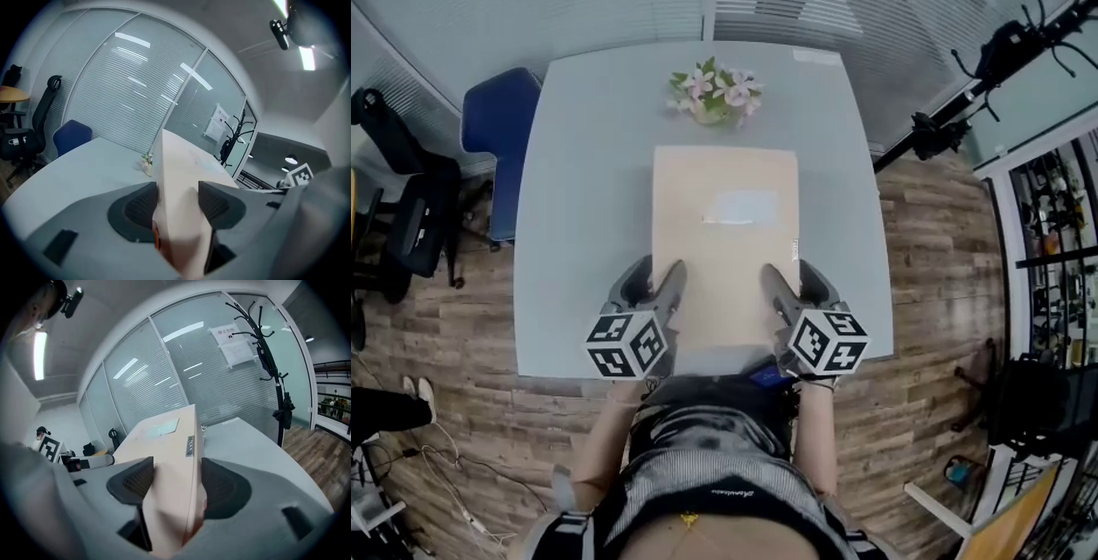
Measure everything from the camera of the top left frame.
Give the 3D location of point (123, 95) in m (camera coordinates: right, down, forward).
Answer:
(-0.476, -0.414, 0.628)

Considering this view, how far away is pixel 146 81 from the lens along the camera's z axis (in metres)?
0.667

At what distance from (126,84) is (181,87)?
21.45 inches

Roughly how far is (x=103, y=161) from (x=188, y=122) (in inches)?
33.21

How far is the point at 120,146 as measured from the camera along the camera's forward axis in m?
0.685

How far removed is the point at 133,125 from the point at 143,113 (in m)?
0.137

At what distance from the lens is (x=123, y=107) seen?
654 mm

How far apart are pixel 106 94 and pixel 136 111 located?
339 millimetres

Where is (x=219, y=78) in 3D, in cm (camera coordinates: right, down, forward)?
(60.3, -85.6, 91.2)

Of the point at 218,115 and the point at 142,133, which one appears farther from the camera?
the point at 218,115

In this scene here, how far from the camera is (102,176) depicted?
29.6 centimetres

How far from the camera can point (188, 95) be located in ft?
2.756

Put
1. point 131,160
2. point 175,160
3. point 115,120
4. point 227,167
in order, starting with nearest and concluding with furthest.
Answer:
point 175,160
point 131,160
point 115,120
point 227,167

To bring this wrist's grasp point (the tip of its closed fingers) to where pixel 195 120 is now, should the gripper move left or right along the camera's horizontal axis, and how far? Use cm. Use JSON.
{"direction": "right", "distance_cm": 21.7}

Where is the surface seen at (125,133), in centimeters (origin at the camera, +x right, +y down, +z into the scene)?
(-48.1, -6.4, 71.7)

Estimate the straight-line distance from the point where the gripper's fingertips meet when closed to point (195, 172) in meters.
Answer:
0.028

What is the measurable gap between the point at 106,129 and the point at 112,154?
31.2 cm

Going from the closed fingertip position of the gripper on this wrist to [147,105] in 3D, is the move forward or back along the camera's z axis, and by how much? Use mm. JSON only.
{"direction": "forward", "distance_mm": 618}

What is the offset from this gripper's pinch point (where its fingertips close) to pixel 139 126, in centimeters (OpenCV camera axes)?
(-36.4, -18.6, 63.6)

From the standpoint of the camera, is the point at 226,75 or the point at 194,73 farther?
the point at 226,75

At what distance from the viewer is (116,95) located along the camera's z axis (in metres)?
0.604

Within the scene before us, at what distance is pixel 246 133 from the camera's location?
57.77 inches

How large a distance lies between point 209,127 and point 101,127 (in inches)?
47.53

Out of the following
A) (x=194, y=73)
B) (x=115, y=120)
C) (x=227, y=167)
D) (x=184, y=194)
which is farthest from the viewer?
(x=227, y=167)

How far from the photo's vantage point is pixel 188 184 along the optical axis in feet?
0.338

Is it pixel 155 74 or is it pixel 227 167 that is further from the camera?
pixel 227 167

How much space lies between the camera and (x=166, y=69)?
2.270 feet
